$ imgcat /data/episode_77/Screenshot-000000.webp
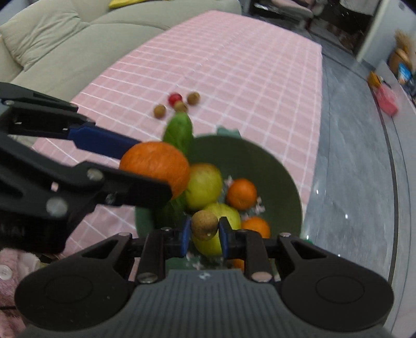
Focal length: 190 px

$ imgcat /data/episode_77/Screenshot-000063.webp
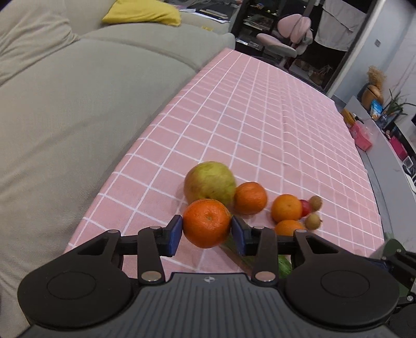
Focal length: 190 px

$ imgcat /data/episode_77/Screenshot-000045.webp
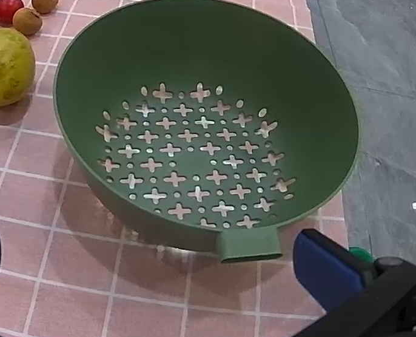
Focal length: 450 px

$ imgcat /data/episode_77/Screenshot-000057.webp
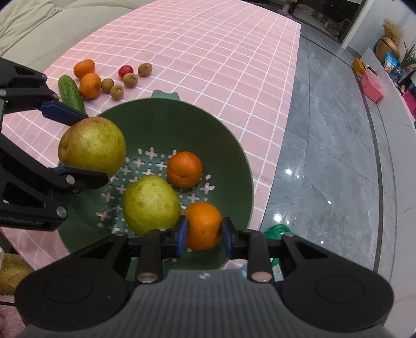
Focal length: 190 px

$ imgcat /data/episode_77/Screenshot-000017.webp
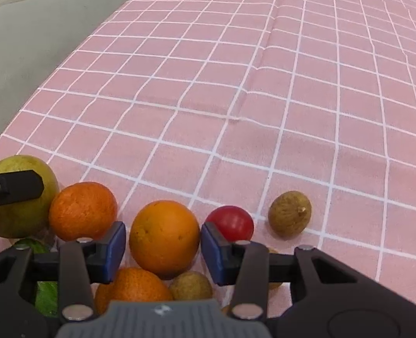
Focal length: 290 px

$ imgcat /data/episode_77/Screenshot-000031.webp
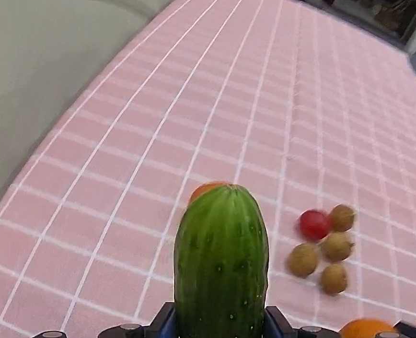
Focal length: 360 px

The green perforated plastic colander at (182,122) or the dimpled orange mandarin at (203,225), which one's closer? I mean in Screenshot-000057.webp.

The dimpled orange mandarin

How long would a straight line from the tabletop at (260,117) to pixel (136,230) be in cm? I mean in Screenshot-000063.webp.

36.8 cm

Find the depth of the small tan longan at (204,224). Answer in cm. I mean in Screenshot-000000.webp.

14.3 cm

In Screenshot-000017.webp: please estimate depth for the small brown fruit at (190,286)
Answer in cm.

14.9 cm

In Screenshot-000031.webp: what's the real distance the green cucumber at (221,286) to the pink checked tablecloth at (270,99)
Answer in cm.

40.6 cm

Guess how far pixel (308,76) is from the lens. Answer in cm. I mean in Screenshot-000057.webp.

110.9 cm

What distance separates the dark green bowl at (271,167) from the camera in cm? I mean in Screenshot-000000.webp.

25.0 cm

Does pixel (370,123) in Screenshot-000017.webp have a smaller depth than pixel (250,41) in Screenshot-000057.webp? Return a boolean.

True

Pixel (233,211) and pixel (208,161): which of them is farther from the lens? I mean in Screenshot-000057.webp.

Pixel (208,161)

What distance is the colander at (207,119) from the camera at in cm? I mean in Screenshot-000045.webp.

36.9 cm

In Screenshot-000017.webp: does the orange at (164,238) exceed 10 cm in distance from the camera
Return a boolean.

True

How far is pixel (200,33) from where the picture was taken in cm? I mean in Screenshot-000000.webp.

58.1 cm

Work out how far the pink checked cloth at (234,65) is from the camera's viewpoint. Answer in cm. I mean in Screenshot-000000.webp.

47.6 cm

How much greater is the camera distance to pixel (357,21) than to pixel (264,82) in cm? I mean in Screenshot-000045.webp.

87.2 cm

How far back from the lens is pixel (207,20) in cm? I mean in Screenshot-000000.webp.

67.2 cm

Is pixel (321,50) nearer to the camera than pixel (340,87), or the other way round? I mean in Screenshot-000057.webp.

Pixel (340,87)

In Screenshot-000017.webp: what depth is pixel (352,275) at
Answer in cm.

7.1 cm

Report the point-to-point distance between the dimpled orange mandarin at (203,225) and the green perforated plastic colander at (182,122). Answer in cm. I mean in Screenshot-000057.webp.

12.8 cm

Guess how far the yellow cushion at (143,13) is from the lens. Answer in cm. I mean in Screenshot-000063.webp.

73.7 cm

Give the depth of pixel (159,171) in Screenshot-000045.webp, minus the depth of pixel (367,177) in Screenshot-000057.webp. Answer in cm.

-48.9 cm

